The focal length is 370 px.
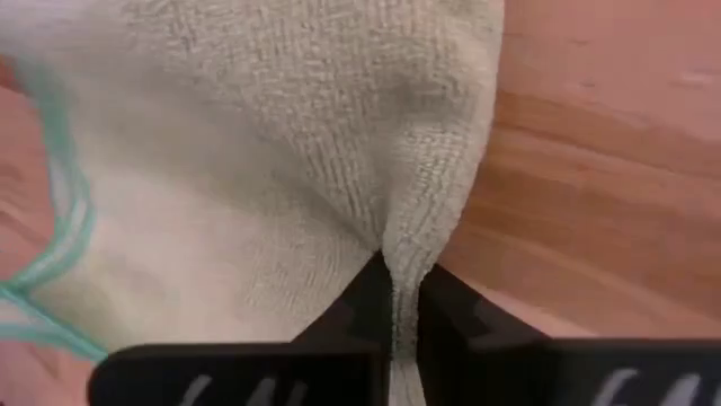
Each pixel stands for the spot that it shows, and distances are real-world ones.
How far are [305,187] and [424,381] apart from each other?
0.068 m

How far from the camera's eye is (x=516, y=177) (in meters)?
0.096

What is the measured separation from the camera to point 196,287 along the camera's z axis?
16.4cm

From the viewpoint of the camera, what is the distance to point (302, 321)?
13.8 centimetres

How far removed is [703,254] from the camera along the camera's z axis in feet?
0.268

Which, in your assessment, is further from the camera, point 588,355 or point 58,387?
point 58,387

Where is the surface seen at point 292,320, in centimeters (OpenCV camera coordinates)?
(-2.9, 4.5, 14.0)

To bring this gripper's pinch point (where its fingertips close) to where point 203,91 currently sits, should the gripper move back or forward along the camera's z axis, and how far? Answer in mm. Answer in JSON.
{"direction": "forward", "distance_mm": 22}

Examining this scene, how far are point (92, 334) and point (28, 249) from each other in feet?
0.281

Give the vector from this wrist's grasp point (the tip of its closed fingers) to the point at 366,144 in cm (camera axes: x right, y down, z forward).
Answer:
(-1.1, -3.6, 0.1)

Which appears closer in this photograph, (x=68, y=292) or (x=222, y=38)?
(x=222, y=38)

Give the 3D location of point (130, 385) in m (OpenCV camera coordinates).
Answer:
(-0.024, 0.018, 0.036)

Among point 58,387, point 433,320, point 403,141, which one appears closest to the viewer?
point 433,320

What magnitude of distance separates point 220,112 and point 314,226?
0.054m

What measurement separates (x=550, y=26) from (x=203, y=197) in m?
0.133

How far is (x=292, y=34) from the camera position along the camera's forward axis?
111 mm

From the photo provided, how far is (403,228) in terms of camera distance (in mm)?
101

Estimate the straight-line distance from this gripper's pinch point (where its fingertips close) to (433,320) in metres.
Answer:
0.036

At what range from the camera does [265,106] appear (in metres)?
0.119

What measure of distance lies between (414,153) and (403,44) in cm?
2.9

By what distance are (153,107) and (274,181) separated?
0.213 ft

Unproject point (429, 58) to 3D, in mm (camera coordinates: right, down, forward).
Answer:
(16, -38, 93)

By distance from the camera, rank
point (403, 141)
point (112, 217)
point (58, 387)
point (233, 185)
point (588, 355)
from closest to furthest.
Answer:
1. point (588, 355)
2. point (403, 141)
3. point (233, 185)
4. point (112, 217)
5. point (58, 387)

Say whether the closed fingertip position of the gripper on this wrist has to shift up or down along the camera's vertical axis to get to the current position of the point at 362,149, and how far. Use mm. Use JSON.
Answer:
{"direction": "up", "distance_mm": 35}

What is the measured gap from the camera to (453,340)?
0.205 feet

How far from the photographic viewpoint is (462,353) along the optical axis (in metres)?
0.059

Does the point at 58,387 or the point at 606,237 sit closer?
the point at 606,237
